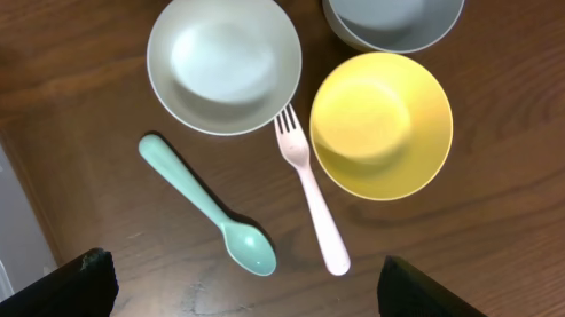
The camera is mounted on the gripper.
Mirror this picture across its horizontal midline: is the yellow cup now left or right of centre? right
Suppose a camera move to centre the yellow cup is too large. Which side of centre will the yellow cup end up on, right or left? left
